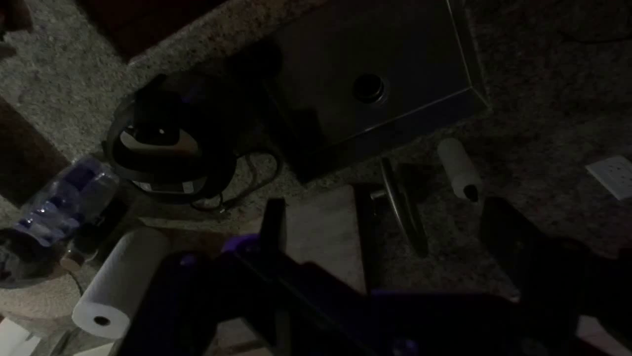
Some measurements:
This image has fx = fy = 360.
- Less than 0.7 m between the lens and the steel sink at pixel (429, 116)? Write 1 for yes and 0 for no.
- 0
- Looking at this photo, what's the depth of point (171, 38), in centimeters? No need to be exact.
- approximately 80 cm
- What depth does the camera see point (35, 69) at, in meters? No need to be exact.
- approximately 0.86 m
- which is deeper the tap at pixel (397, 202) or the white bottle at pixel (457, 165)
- the white bottle
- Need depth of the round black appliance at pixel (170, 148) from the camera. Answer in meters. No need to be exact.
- approximately 0.68 m
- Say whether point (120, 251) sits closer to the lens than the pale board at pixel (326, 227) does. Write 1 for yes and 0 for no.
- 0
